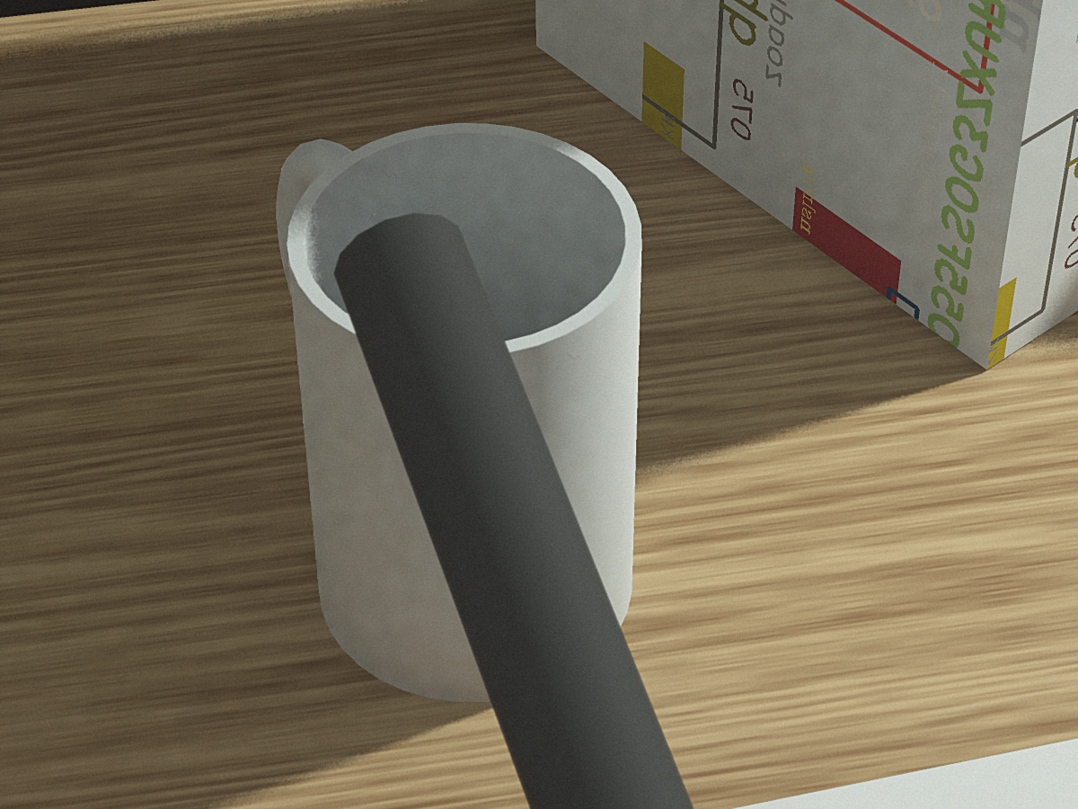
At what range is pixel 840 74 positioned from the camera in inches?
24.07

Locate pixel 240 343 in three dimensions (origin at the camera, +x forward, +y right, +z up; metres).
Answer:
(0.629, -0.069, 0.014)

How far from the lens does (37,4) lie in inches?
29.44

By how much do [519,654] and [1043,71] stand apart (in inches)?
8.99

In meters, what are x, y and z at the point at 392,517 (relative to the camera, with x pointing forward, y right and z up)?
(0.519, -0.028, -0.021)

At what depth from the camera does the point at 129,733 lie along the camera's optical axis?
1.798 ft

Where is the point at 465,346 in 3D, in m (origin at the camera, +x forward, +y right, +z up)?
(0.419, -0.011, 0.009)

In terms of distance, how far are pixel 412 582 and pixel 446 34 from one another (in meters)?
0.223

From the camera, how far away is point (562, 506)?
1.336 feet

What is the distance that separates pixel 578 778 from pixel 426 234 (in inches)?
3.83

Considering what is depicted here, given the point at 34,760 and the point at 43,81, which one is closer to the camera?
the point at 34,760

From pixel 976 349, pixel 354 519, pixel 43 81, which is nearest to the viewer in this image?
pixel 354 519

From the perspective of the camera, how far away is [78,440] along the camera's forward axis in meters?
0.607

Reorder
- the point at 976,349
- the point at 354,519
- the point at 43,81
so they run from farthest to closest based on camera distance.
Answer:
1. the point at 43,81
2. the point at 976,349
3. the point at 354,519

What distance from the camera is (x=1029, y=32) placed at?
1.824 feet

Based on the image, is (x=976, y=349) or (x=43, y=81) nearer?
(x=976, y=349)

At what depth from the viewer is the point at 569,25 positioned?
690 millimetres

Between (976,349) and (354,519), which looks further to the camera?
(976,349)

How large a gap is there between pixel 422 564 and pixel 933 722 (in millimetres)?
109

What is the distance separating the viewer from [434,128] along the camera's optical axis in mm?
531

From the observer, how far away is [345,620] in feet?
1.819

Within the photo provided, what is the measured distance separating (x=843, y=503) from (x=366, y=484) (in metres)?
0.124

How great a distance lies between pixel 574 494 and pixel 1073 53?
0.145 m
